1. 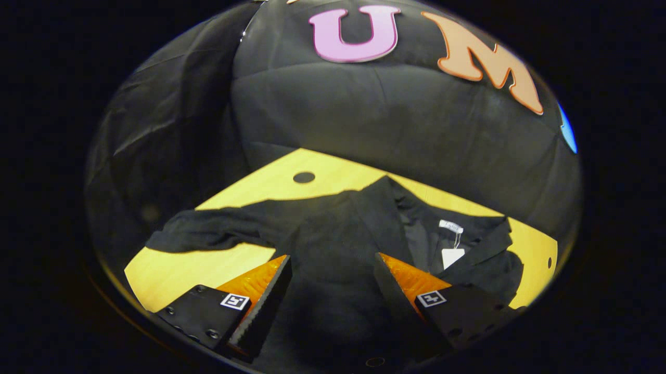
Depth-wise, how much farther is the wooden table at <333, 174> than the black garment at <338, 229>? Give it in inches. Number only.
6.6
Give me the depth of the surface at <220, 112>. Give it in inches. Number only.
22.1
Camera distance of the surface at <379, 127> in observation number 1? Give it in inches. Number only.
15.9
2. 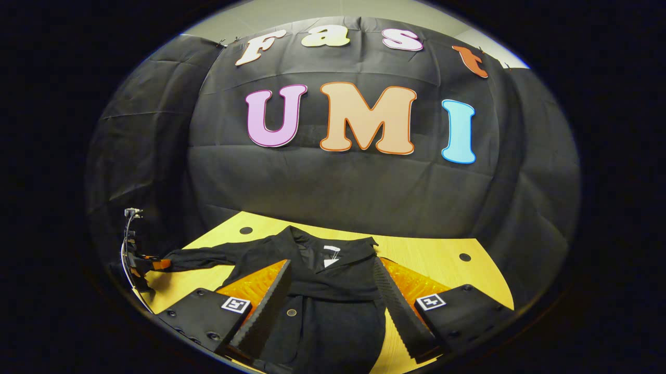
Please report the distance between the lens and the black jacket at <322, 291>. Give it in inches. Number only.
13.7
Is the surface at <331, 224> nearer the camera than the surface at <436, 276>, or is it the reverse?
surface at <436, 276>
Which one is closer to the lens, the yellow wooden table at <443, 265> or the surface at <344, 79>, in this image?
yellow wooden table at <443, 265>
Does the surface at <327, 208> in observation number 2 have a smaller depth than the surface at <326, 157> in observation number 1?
No
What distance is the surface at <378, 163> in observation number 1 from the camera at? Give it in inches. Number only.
18.5
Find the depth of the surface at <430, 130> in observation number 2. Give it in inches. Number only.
20.5
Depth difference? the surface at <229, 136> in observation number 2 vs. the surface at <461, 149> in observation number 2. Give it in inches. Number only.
6.1
